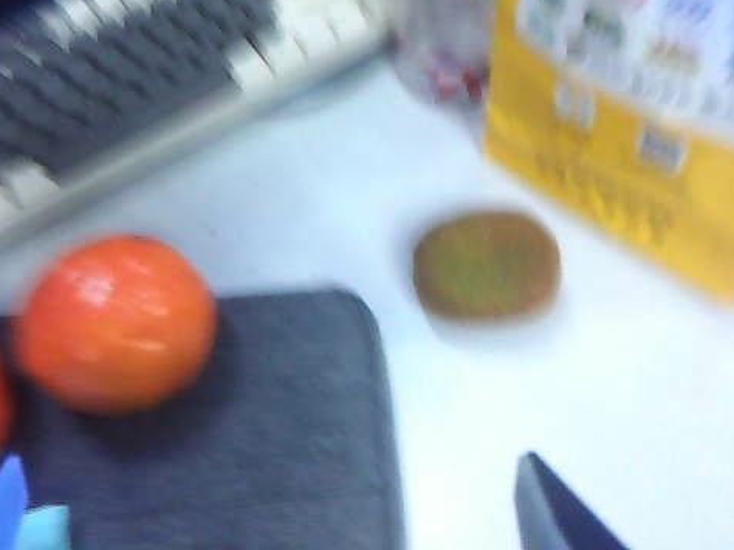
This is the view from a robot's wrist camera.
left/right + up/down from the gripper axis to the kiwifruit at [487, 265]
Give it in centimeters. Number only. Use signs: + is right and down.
[7.8, 11.2]
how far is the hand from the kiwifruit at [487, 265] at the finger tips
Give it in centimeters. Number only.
24.2
